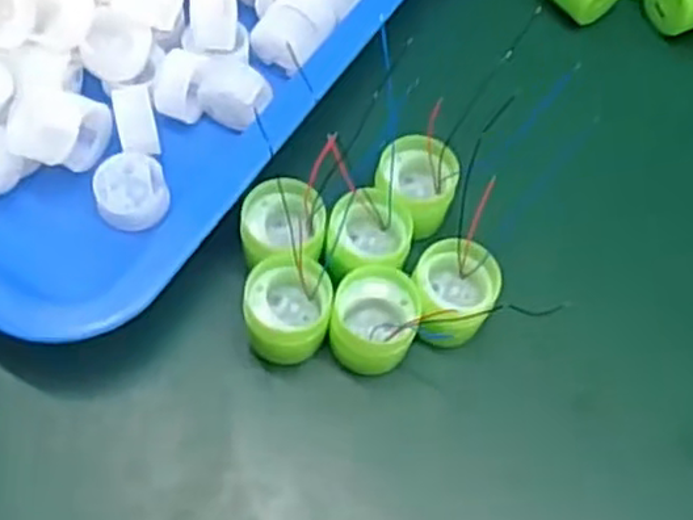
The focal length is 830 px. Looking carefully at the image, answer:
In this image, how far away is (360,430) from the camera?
285 millimetres

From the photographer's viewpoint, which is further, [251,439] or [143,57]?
[143,57]

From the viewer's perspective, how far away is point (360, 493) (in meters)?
0.276

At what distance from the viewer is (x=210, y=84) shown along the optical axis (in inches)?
12.68

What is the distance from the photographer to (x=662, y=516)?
0.284 metres

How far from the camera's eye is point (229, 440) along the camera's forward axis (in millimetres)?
283

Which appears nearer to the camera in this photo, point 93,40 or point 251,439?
point 251,439

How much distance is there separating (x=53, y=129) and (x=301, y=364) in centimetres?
12.0

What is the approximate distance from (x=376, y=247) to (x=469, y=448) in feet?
0.256

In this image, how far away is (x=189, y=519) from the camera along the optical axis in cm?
27.2

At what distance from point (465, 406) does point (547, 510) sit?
1.70 inches

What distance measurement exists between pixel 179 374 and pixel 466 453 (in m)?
0.103

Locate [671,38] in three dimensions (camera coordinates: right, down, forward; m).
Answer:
(0.148, -0.101, 0.381)

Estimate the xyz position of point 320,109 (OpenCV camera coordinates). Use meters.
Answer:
(-0.010, -0.057, 0.316)

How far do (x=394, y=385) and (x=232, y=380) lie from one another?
0.186 feet

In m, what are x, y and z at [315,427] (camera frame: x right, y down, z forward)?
(-0.011, 0.057, 0.286)

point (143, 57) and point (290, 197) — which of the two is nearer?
point (290, 197)

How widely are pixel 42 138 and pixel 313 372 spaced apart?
0.415 feet

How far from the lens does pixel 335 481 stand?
277 millimetres

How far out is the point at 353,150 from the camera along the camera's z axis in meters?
0.336

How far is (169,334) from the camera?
294mm
